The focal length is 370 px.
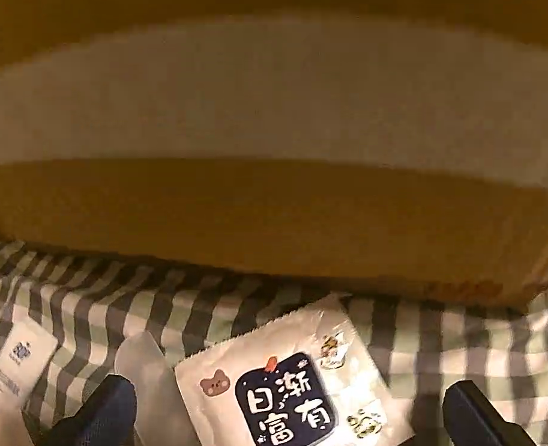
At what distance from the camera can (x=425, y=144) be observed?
6.4cm

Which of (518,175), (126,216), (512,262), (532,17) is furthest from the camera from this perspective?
(126,216)

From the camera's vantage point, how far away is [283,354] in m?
0.120

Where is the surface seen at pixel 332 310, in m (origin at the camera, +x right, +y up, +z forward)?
(0.021, -0.031, 0.130)

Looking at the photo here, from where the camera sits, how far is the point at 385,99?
5.9 cm

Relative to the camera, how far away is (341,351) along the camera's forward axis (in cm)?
12.1

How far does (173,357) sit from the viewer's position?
13.3 cm

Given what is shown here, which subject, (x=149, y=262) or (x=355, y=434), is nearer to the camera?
(x=355, y=434)

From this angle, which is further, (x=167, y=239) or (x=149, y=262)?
(x=149, y=262)

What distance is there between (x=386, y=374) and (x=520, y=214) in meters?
0.075

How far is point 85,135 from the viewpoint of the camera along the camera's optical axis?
0.263ft

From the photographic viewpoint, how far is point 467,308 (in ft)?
0.409

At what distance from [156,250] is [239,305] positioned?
0.129 ft

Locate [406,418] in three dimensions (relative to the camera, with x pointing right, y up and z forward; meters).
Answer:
(0.044, -0.064, 0.105)

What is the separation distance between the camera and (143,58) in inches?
2.40

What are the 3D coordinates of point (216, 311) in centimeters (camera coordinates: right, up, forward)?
(-2.2, -3.4, 13.9)

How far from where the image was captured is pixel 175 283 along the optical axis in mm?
148

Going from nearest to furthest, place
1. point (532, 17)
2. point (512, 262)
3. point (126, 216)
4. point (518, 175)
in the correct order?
point (532, 17)
point (518, 175)
point (512, 262)
point (126, 216)

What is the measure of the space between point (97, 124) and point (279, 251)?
2.37 inches

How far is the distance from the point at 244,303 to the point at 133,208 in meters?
0.059

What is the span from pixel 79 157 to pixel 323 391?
0.334 feet

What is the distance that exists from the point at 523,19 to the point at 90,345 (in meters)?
0.180

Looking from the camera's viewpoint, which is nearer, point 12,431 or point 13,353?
point 12,431
